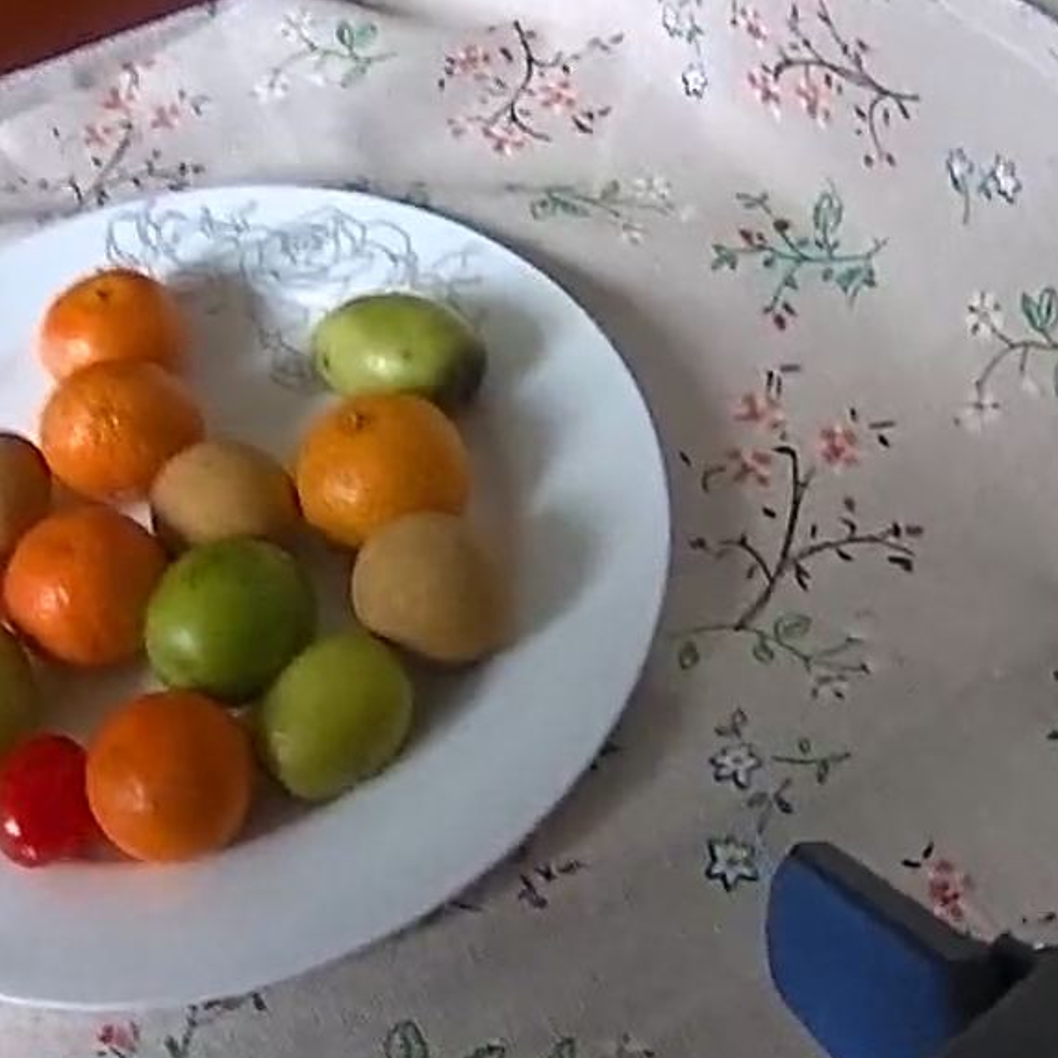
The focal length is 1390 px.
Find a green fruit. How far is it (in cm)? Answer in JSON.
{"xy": [340, 714], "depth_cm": 23.5}
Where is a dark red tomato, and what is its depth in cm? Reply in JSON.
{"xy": [39, 814], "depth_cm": 23.4}
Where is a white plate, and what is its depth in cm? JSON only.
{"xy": [575, 504], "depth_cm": 26.8}
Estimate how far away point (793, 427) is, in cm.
28.6
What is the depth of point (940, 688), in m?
0.238
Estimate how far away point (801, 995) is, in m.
0.121
